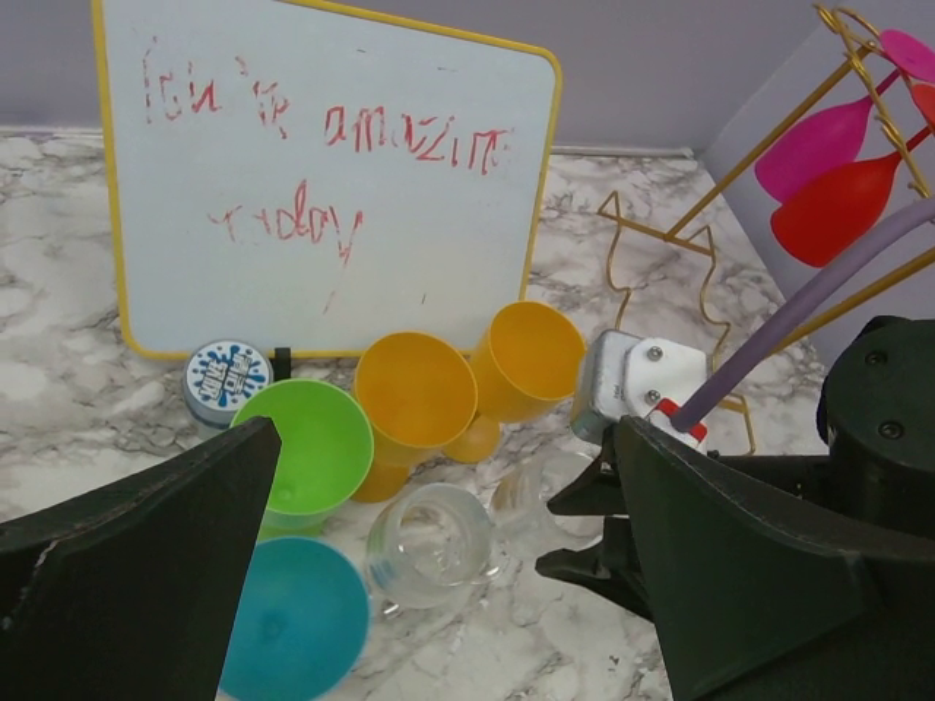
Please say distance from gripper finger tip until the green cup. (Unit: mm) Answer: 273 mm
